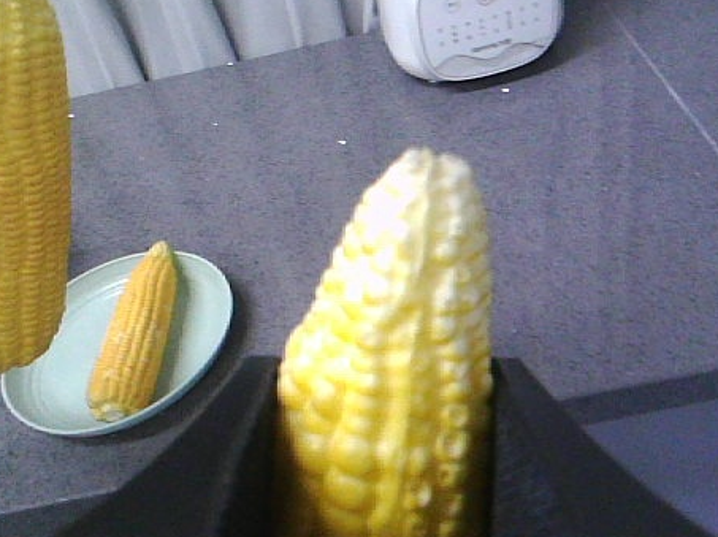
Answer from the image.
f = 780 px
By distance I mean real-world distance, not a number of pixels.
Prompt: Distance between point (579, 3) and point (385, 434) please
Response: About 99cm.

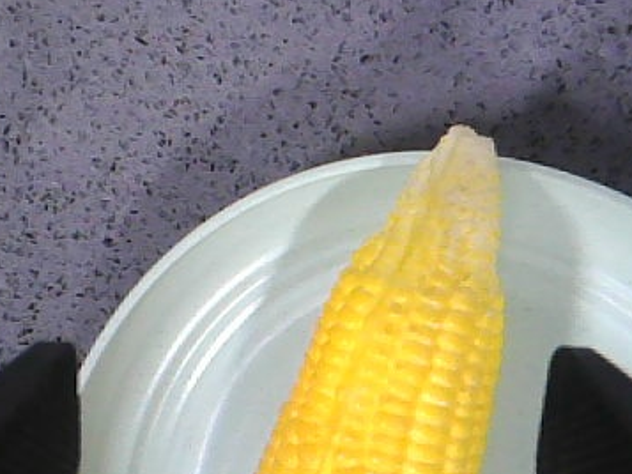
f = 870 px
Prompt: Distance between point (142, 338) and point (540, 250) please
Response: About 9cm.

